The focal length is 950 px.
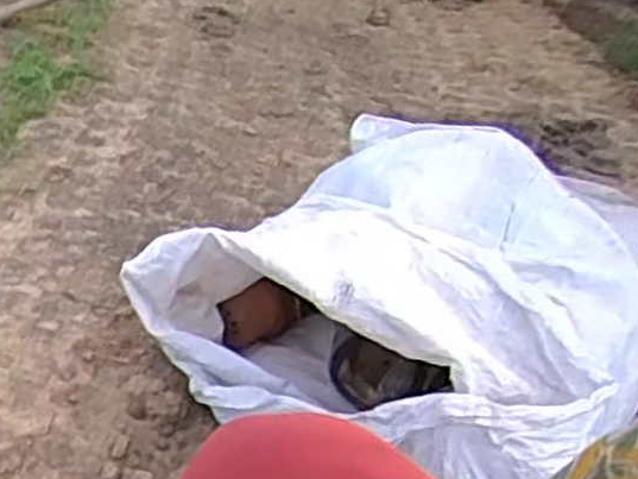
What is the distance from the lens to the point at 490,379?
96.7 centimetres

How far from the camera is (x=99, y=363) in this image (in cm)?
122.5

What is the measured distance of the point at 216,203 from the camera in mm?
1707

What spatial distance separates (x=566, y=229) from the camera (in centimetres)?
117.6

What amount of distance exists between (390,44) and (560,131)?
79.3 centimetres

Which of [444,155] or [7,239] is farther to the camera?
[7,239]

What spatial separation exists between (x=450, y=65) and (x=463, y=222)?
173.8 centimetres

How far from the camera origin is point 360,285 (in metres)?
0.971

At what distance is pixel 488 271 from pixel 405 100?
1451mm

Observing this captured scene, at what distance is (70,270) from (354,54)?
1484mm

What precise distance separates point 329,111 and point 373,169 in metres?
1.091

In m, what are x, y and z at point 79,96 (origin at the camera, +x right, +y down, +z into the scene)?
(-0.522, -0.310, 2.050)

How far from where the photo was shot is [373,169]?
120.8 centimetres

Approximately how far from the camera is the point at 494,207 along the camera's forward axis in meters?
1.190

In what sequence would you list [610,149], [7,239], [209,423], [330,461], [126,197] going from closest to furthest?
[330,461] < [209,423] < [7,239] < [126,197] < [610,149]

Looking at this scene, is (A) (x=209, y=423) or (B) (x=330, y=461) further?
(A) (x=209, y=423)

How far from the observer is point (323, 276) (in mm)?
974

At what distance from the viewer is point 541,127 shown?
7.651 feet

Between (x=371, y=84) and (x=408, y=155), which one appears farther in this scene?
(x=371, y=84)

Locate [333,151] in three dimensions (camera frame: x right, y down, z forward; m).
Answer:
(0.030, -0.192, 2.088)

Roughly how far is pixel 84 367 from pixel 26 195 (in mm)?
518

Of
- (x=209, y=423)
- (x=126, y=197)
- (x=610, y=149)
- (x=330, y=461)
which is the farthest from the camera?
(x=610, y=149)

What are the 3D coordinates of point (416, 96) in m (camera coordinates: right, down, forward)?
(0.252, -0.370, 2.504)
